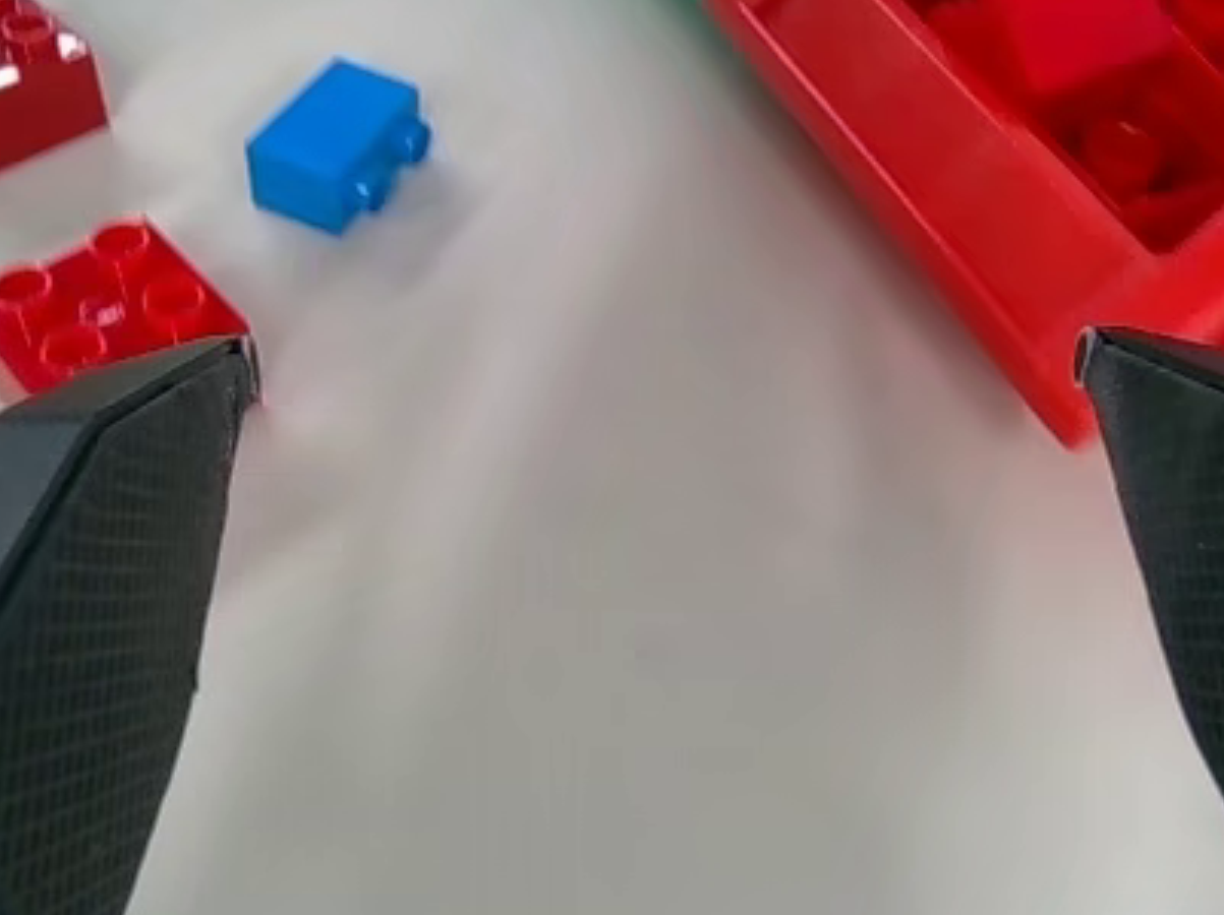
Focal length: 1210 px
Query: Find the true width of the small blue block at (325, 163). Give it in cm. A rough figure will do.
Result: 4 cm
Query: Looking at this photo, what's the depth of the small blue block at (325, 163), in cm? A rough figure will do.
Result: 22 cm
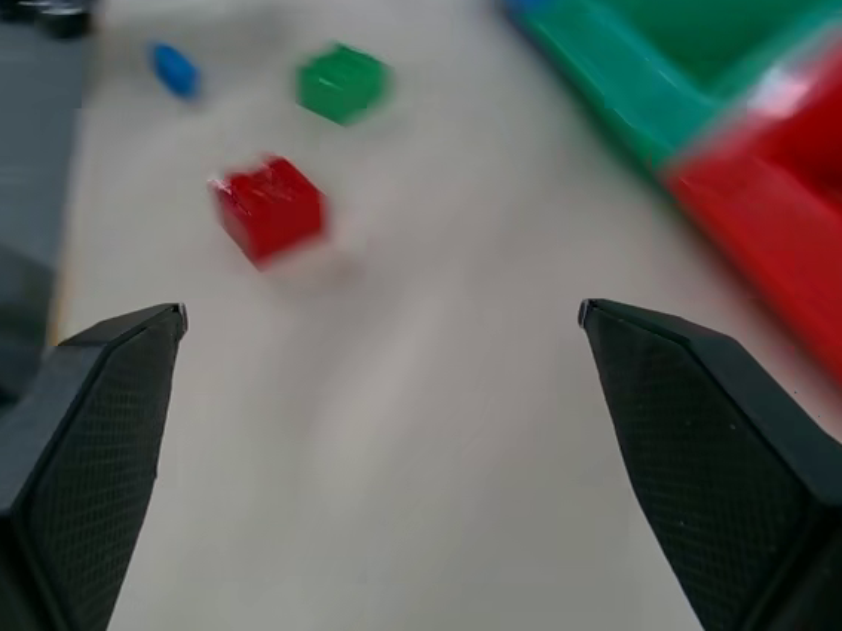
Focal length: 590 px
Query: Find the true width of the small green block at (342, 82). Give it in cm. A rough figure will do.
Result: 4 cm
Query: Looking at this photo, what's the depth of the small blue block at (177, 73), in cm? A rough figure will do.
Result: 28 cm
